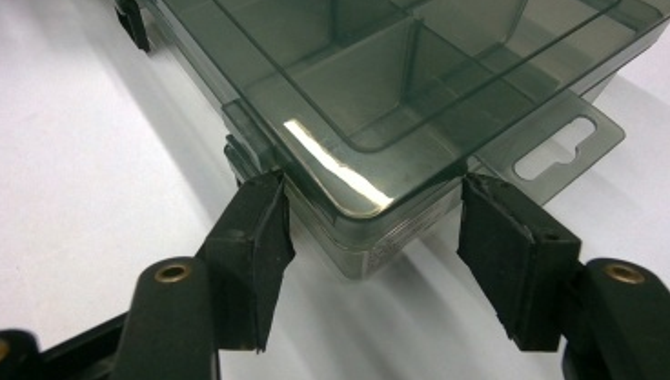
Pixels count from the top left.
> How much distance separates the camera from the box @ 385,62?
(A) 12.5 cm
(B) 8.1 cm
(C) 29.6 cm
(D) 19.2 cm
A
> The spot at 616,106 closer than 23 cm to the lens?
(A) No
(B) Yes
B
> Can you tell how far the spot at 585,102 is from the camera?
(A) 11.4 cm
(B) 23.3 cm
A
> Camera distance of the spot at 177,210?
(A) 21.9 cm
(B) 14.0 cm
B
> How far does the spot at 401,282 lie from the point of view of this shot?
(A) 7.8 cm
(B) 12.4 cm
B
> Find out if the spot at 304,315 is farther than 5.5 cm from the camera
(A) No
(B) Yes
B
